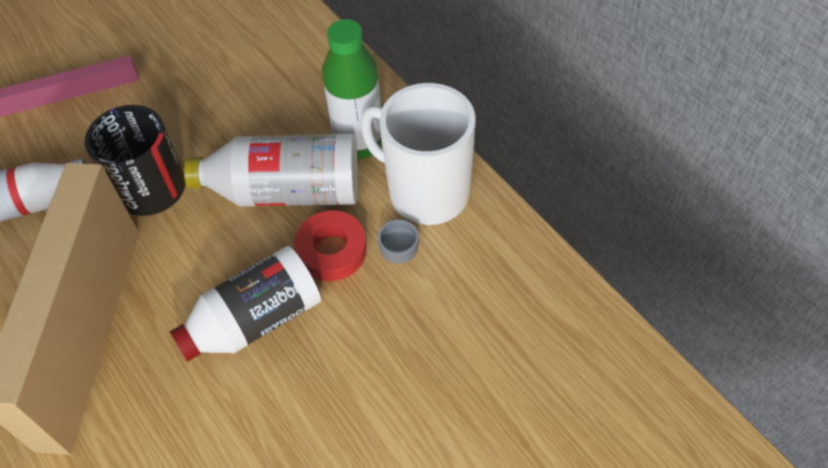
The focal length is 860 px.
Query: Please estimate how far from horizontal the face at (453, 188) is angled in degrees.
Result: About 88°.
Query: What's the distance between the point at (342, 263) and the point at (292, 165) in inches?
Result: About 3.9in.
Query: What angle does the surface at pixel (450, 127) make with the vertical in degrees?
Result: About 1°.
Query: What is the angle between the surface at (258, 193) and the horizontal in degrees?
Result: About 77°.
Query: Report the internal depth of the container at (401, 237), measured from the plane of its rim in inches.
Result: About 0.6in.
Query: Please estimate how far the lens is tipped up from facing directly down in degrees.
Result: About 33°.
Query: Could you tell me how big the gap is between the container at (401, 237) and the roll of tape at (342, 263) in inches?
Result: About 0.5in.
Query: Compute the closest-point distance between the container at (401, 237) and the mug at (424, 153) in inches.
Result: About 0.5in.
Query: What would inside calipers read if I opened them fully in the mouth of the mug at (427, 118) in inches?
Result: About 2.8in.
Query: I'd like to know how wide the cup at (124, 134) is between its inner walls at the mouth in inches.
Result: About 2.5in.
